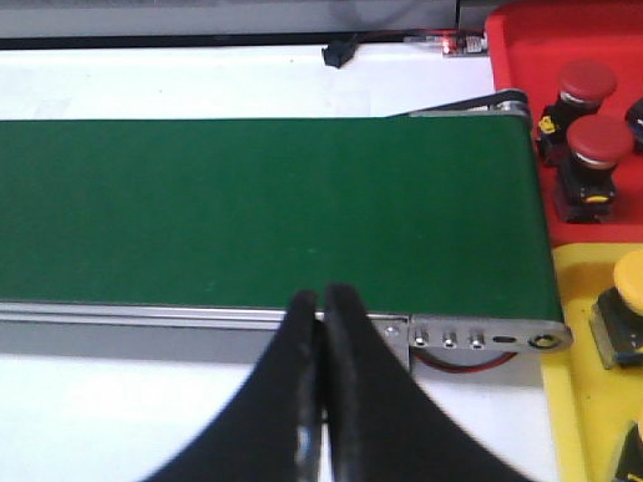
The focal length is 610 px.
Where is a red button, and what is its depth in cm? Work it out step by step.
Location: (588, 80)
Edges: (562, 67), (612, 92)
Apparent span = √((612 − 562)² + (92 − 67)²) = 56 px
True span ≈ 3.6 cm
Distance = focal length × true span ÷ apparent span = 610 × 3.6 ÷ 56 = 39.2 cm
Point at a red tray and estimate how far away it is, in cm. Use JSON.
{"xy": [536, 36], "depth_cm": 54.6}
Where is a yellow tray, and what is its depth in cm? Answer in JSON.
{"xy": [593, 401], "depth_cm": 34.3}
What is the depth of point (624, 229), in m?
0.380
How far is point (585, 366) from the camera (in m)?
0.355
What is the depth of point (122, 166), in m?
0.413
